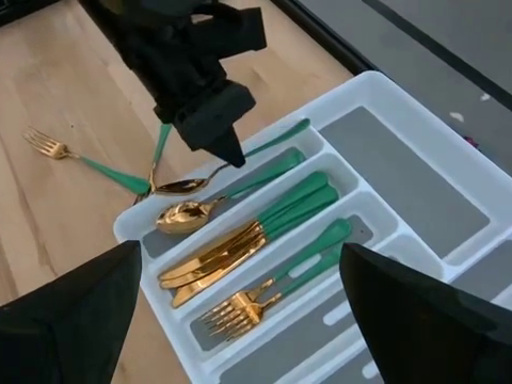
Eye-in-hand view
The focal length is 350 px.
[request] What lateral correction lines the TCP up with the spoon at (x=186, y=218), in inches? Answer in JSON. Count right as positive.
[reply] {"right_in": -1.5}
[request] fingertips to the spoon at (x=186, y=218), forward component along the approach axis only, in inches? Answer in JSON.
[reply] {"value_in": 10.2}
